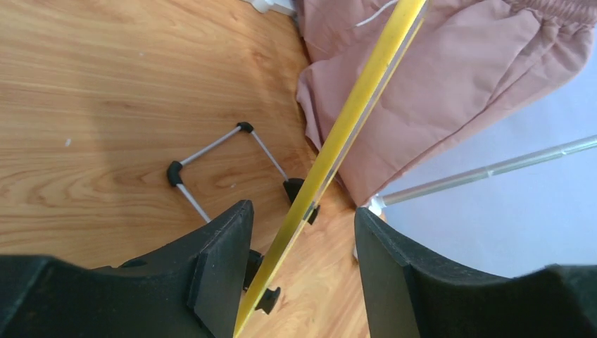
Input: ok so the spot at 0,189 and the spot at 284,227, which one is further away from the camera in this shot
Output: The spot at 0,189
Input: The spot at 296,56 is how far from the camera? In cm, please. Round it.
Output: 64 cm
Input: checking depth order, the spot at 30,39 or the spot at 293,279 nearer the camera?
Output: The spot at 30,39
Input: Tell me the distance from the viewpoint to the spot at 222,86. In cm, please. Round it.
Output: 39 cm
